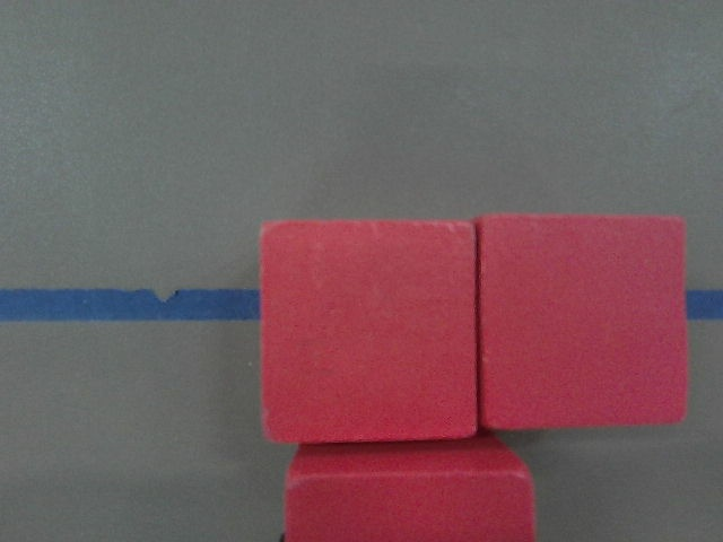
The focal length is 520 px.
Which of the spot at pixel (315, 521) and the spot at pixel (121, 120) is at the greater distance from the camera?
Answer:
the spot at pixel (121, 120)
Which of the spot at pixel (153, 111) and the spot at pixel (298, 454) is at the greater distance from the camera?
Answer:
the spot at pixel (153, 111)
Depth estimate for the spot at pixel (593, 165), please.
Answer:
about 0.178 metres
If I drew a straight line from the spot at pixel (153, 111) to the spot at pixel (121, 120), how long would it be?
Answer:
about 0.010 metres
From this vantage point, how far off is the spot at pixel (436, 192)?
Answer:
about 0.173 metres
